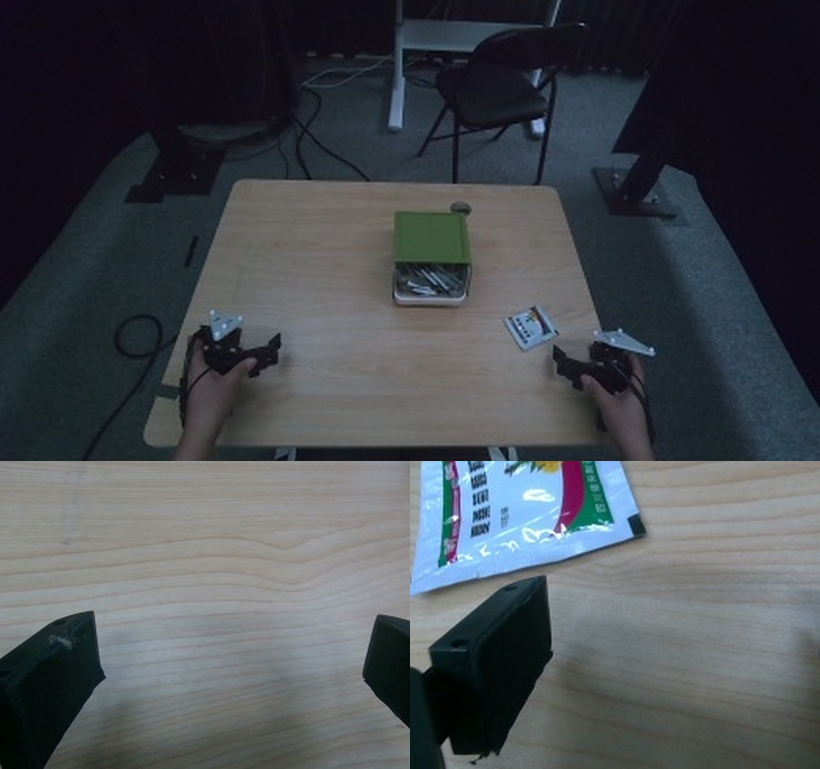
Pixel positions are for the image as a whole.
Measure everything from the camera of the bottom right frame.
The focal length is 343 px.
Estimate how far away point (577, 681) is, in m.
0.103
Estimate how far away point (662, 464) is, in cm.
14.7
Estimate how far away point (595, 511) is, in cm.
13.0
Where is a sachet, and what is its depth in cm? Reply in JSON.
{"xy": [520, 502], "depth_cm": 13.2}
